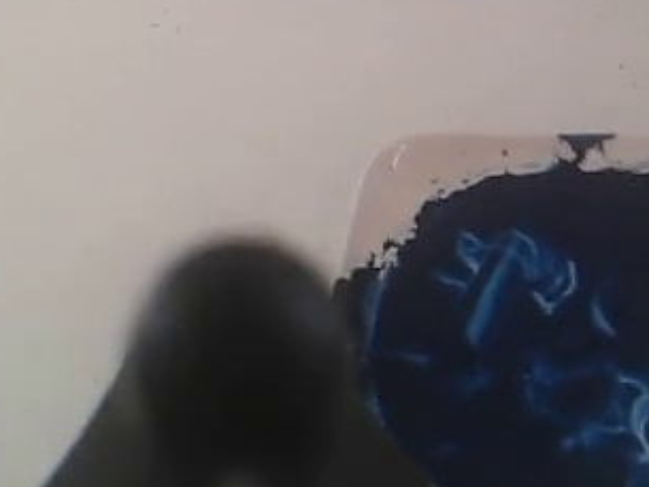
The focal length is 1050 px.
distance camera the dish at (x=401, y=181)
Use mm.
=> The dish at (x=401, y=181) sits about 587mm away.
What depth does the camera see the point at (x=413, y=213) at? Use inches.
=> Maybe 22.7in.
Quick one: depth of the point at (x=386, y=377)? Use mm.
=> About 514mm.
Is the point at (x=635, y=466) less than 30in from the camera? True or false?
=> True
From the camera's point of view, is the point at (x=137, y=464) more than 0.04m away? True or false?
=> True
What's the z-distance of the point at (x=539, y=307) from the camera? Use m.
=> Roughly 0.531m from the viewpoint.
